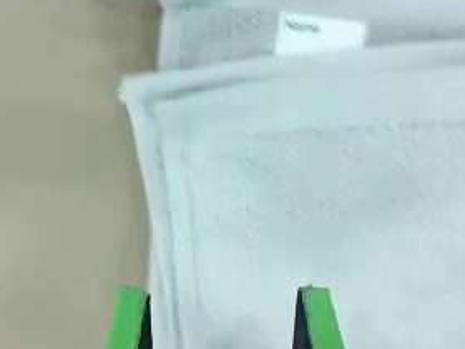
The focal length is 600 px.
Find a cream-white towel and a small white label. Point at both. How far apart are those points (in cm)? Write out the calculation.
Cream-white towel: pixel (381, 193), depth: about 21.5 cm
Small white label: pixel (321, 34), depth: about 20.7 cm
Offset in the image plane: about 6.2 cm
Depth offset = 21.5 - 20.7 = 0.8 cm
Total distance = sqrt(offset in the image plane^2 + depth offset^2) = sqrt(6.2^2 + 0.8^2) = 6.3 cm
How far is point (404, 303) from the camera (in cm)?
22.1
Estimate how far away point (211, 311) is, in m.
0.23
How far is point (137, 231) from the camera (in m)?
0.25
